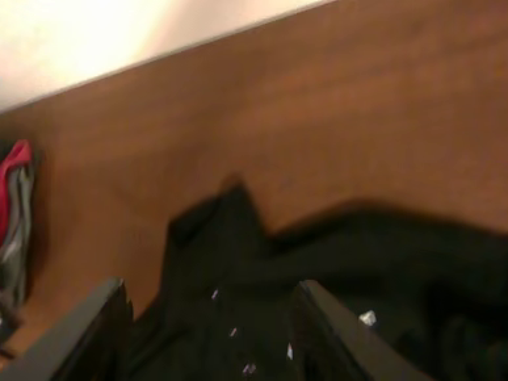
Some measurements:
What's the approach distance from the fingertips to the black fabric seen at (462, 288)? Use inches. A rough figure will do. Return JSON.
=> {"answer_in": 8}
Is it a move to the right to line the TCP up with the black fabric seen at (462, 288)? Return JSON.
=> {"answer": true}
